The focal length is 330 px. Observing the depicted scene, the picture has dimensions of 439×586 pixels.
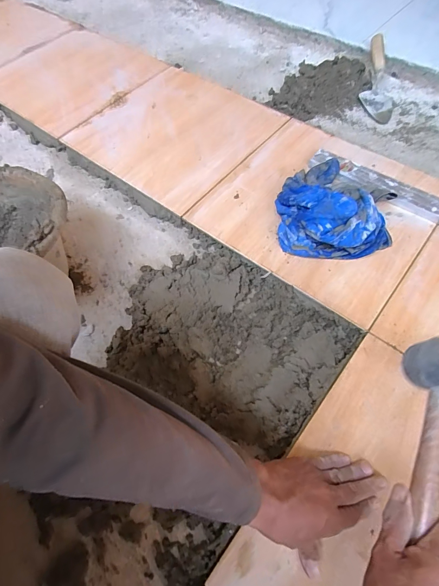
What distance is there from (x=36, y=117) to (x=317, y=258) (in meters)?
0.793

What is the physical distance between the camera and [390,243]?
60.1 cm

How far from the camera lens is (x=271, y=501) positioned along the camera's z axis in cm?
32.7

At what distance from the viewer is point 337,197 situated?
1.888ft

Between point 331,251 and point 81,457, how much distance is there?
500 millimetres

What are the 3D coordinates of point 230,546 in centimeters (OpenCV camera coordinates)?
(1.3, 30.4, 39.7)

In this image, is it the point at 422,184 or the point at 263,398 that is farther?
the point at 422,184

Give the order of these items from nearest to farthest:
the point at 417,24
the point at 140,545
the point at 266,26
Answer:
1. the point at 140,545
2. the point at 417,24
3. the point at 266,26

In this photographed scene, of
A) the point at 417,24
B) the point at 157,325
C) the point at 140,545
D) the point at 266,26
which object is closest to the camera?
the point at 140,545

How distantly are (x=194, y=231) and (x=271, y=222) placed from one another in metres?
0.155

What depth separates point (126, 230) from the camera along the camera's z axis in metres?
0.685

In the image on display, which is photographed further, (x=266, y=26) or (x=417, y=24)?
(x=266, y=26)

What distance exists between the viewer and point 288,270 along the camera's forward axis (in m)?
0.589

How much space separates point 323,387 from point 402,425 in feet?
0.366

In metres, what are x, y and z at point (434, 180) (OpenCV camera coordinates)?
(0.436, -0.227, 0.671)

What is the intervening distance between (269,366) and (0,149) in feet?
2.789

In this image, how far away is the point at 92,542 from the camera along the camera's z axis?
42.5cm

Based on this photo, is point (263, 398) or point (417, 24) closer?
point (263, 398)

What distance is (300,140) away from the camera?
0.752 m

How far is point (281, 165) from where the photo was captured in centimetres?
71.2

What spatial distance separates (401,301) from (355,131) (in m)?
0.491

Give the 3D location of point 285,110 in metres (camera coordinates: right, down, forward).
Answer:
(0.170, -0.467, 0.847)

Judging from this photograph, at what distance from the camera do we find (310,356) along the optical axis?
0.524 meters
